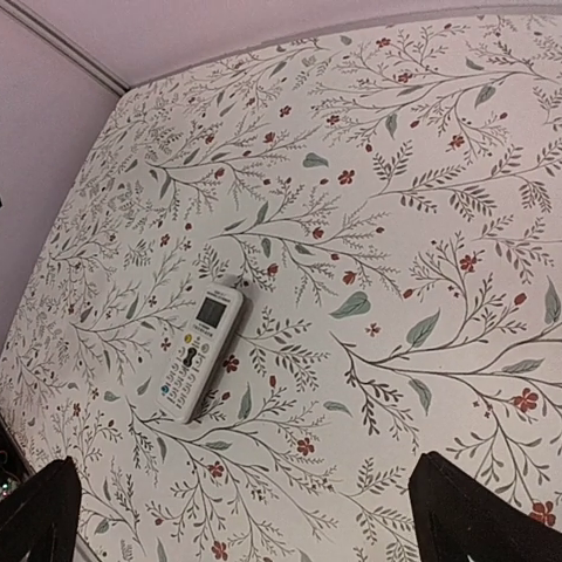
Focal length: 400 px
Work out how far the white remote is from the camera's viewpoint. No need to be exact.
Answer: Roughly 0.36 m.
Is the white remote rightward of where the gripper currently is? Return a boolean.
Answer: false
